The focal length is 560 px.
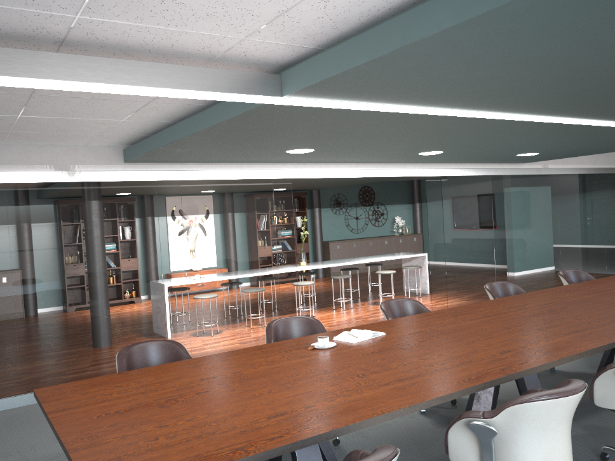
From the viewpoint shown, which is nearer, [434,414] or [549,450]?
[549,450]

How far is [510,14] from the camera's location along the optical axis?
1.70m

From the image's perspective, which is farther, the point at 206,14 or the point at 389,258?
the point at 389,258

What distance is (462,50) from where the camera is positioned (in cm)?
206

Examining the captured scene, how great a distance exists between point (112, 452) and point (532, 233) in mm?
7724

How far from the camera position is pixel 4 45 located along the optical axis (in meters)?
2.21

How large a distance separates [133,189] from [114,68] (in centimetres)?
314

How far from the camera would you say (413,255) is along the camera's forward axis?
9425mm

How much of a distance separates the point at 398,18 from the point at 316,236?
11163 mm

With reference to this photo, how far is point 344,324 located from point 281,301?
1.58m

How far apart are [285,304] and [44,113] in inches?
132

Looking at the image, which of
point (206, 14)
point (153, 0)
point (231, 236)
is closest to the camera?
point (153, 0)

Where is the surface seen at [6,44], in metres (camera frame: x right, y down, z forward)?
(-1.17, -0.72, 2.21)

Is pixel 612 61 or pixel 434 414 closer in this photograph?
pixel 612 61

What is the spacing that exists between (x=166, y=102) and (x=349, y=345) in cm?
181

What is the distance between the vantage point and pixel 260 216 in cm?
599

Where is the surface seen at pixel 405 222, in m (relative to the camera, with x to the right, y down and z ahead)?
(2.60, -0.21, 14.87)

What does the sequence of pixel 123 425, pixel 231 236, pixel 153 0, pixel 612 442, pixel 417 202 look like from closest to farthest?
pixel 153 0, pixel 123 425, pixel 612 442, pixel 231 236, pixel 417 202

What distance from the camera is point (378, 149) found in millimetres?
5214

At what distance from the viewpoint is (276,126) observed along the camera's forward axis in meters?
3.53

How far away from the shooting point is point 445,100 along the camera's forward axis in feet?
9.88

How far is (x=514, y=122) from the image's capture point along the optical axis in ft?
13.1

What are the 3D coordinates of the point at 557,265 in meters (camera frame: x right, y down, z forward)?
(3.92, 0.54, 8.78)
